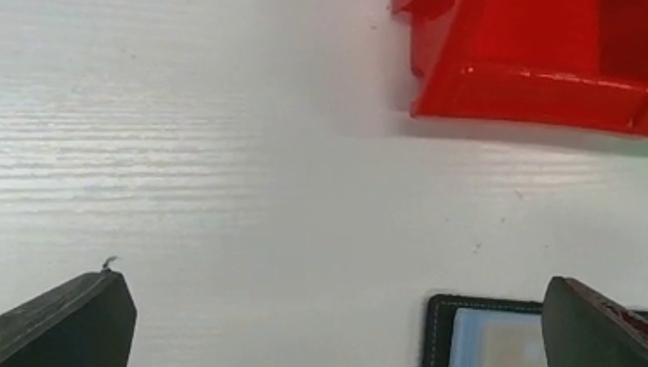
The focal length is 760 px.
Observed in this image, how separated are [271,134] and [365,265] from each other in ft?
0.22

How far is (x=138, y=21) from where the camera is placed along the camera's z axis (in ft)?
0.98

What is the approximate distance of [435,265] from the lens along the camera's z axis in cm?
32.6

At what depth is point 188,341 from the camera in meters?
0.29

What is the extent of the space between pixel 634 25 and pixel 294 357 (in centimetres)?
21.3

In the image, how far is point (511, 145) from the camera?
0.34 metres

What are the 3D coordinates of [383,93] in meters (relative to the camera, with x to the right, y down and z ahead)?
(0.026, -0.039, 0.327)

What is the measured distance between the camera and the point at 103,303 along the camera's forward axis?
0.14m

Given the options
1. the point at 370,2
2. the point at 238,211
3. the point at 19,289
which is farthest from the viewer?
the point at 370,2

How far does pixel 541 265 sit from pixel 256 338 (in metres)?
0.14

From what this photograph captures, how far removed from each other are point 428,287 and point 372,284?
26mm

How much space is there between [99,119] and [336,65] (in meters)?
0.10

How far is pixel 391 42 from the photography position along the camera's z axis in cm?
33.0

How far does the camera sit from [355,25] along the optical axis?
32.6 cm

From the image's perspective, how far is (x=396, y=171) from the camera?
0.33 m

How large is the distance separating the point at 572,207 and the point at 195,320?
0.18m

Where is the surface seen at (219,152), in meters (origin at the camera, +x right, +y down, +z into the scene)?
(-0.041, -0.012, 0.304)

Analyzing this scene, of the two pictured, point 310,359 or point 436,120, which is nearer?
point 310,359

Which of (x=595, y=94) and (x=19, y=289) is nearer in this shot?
(x=19, y=289)

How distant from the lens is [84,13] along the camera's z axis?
0.964 ft

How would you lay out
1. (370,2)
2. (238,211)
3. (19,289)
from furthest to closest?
(370,2), (238,211), (19,289)

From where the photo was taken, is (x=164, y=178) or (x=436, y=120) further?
(x=436, y=120)

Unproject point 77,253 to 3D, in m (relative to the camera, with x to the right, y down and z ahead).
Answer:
(-0.092, 0.026, 0.285)
